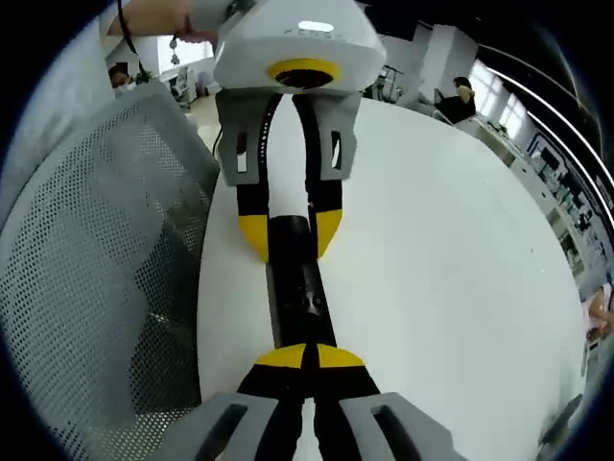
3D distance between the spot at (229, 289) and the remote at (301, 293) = 0.062 meters
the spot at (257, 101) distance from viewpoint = 0.103 meters
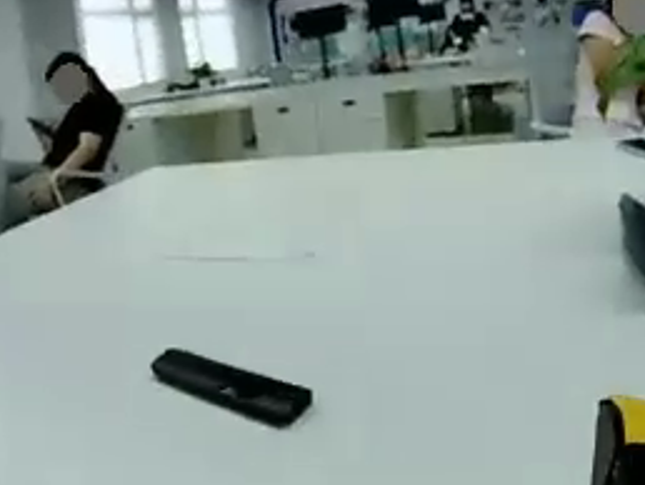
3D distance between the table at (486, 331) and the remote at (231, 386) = 0.224 meters
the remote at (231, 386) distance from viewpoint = 0.402 meters
